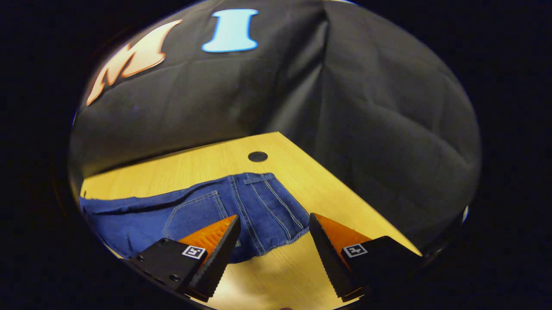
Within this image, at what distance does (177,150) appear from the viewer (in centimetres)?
36.9

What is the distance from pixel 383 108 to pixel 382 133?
0.399 feet

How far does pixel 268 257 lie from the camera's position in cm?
13.7

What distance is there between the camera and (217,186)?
0.25 m

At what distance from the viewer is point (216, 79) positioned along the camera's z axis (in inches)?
11.84

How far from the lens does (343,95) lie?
0.50 metres

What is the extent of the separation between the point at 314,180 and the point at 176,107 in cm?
42.6

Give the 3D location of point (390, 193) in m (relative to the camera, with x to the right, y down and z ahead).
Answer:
(0.539, 0.187, 0.464)

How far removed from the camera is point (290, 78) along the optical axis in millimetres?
429

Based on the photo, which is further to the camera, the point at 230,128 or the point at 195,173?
the point at 230,128

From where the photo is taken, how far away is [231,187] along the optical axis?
0.814 ft

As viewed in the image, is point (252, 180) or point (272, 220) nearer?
point (272, 220)

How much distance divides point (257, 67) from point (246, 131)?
0.26 m

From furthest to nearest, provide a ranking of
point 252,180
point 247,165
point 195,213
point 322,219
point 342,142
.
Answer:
point 342,142
point 247,165
point 252,180
point 195,213
point 322,219

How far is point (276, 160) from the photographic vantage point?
359mm

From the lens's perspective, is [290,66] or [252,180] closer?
[252,180]

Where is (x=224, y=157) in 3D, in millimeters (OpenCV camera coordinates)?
(-142, -2, 360)

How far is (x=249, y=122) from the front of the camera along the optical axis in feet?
1.50

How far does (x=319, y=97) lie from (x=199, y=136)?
537mm

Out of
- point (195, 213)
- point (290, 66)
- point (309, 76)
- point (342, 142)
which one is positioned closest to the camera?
point (195, 213)

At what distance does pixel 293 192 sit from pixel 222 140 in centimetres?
32.3

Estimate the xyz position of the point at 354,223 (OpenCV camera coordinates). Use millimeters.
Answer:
(134, 128, 185)

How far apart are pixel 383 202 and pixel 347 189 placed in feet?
1.61
